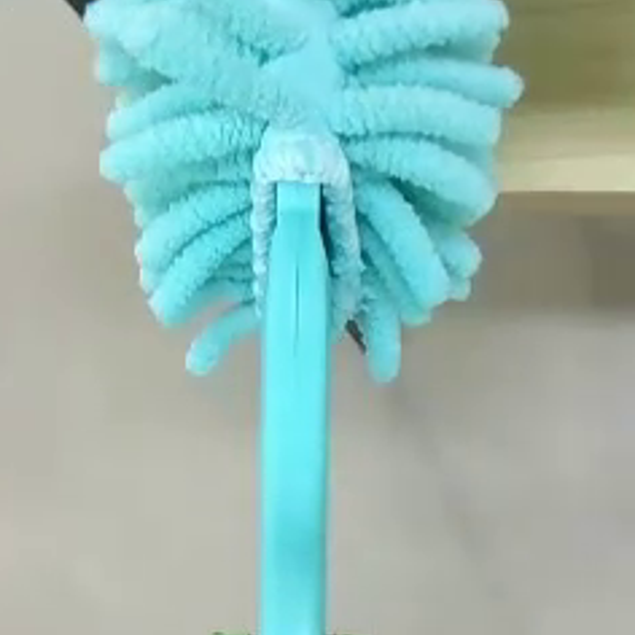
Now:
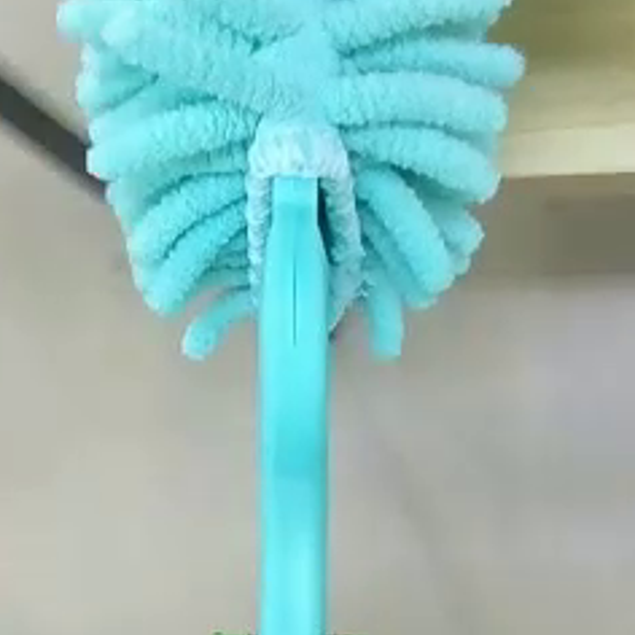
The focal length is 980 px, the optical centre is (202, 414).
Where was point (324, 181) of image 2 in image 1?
moved
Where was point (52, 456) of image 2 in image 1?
[110, 453]
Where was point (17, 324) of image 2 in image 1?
[86, 330]
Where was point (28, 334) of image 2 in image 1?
[95, 341]
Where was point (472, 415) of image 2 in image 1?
[502, 433]
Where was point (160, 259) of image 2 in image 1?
moved
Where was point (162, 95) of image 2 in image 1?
moved
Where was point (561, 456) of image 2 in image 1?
[581, 473]
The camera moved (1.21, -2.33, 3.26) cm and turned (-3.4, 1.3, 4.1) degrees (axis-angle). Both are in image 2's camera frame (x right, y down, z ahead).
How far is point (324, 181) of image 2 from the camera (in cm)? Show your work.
In image 1: it moved, so can't triangulate
Estimated depth ≈ 12.8 cm
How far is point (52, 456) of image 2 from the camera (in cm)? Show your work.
In image 1: (110, 453)
Lens distortion: small
Corrected for the turn = (110, 453) rotated by (3.4, -1.3, -4.1) degrees = (89, 402)
Parallax in y = 402 - 456 = -54 px
Pixels from centre = 402 - 414 = -12 px
Depth = (focal length * move down - pixels from centre * move ahead) / parallax = (980 * (-2.33) - (-12) * 3.26) / (-54) = (-2283.4 - (-39.12)) / (-54) = -2244.28 / (-54) = 41.6 cm
